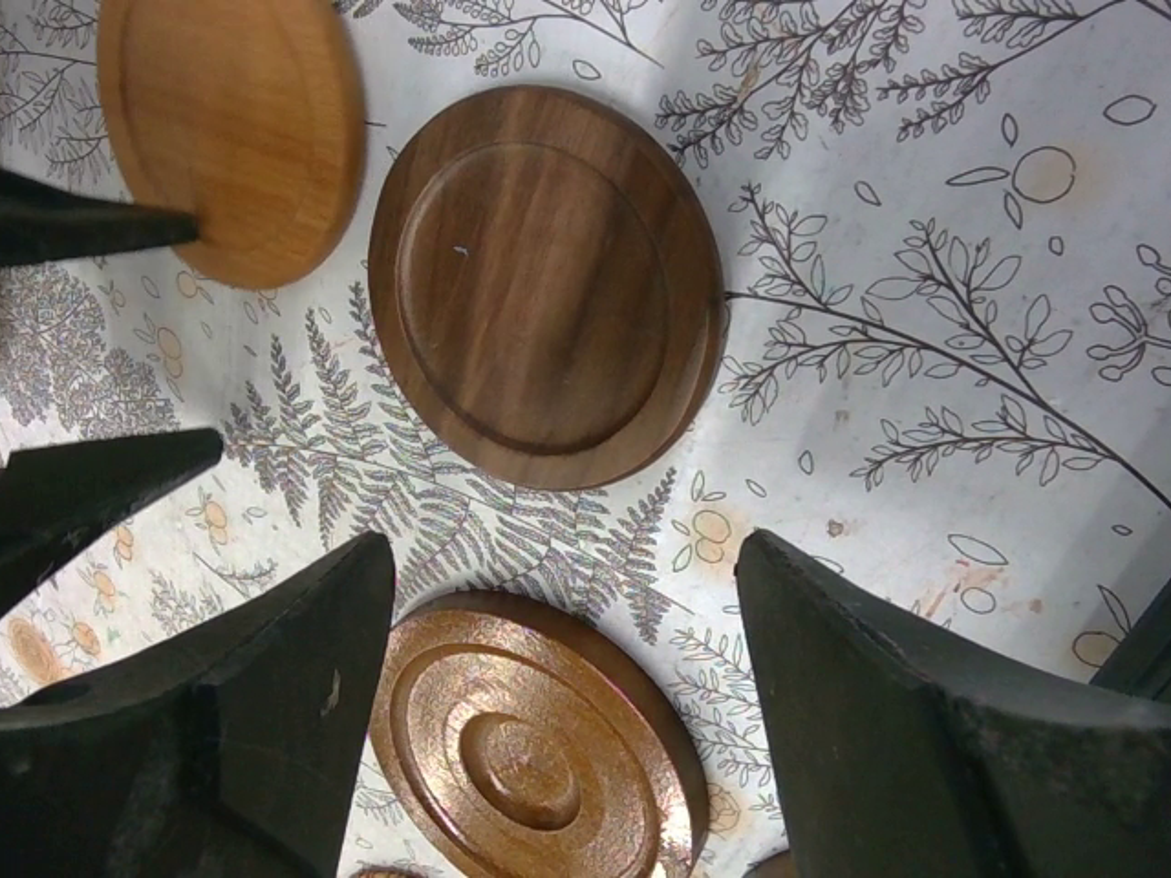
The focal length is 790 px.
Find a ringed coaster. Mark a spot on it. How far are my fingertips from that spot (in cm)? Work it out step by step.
Where the fingertips would meet: at (565, 545), depth ~ 14.9 cm
Ringed coaster: at (542, 251), depth ~ 17.1 cm
Ahead = object depth - fingertip depth = 17.1 - 14.9 = 2.2 cm
Right of the fingertips ~ -0.5 cm
Down from the fingertips ~ -6.1 cm
Distance = sqrt(ahead**2 + right**2 + down**2) = sqrt(2.2**2 + (-0.5)**2 + (-6.1)**2) = 6.5 cm
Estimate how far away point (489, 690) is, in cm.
22.3
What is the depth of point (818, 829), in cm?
10.2
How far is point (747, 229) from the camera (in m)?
0.155
